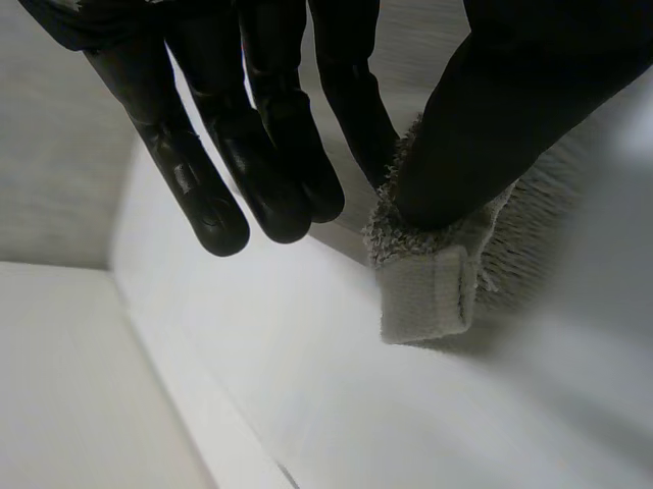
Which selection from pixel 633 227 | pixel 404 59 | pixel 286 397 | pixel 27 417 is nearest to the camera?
pixel 633 227

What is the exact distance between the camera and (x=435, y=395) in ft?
0.687

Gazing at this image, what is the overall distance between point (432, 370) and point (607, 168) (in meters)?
0.125

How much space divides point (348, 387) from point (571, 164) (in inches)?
6.87

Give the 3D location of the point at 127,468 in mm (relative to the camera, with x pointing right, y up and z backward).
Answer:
(-168, -185, -333)

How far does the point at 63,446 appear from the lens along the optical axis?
33.2 centimetres

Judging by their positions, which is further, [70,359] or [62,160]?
[62,160]

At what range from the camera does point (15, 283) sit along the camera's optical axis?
1.786 feet

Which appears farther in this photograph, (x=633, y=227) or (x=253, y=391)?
(x=253, y=391)

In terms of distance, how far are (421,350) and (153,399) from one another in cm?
32.4

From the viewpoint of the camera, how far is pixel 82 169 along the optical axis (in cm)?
62.0

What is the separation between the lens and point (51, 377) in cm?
40.0

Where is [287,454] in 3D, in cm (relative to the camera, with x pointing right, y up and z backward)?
(-2.9, -14.7, -28.3)

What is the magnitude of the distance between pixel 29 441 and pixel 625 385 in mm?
413

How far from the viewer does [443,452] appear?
20.3 centimetres

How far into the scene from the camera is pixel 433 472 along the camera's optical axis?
205mm

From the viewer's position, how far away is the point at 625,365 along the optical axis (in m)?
0.157

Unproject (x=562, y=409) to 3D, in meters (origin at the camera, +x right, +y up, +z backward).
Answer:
(0.100, -0.069, -0.169)

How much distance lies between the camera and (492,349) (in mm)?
191

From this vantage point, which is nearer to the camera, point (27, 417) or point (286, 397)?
point (286, 397)

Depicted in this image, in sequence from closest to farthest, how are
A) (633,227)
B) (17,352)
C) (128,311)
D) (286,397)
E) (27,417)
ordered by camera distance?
1. (633,227)
2. (286,397)
3. (27,417)
4. (17,352)
5. (128,311)

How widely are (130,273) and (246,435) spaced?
1.196ft

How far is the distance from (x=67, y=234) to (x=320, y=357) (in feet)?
1.853
